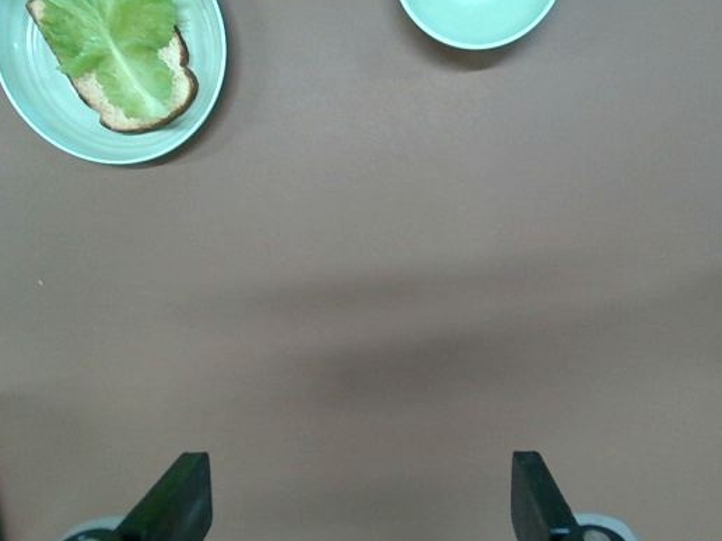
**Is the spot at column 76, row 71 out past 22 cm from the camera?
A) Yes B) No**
A

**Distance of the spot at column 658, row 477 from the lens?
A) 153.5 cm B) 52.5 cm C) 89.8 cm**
B

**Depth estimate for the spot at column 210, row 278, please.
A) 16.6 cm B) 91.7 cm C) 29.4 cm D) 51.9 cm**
D

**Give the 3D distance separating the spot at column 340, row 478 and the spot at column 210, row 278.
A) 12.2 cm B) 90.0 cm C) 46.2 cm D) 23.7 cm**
D

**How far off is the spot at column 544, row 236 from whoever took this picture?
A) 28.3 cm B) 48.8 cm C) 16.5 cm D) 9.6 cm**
B

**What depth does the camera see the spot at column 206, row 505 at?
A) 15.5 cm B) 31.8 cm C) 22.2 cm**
A

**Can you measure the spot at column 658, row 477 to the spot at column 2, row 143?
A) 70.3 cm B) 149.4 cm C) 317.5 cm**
A

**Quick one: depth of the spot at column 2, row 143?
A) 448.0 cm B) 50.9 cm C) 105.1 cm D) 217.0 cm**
B

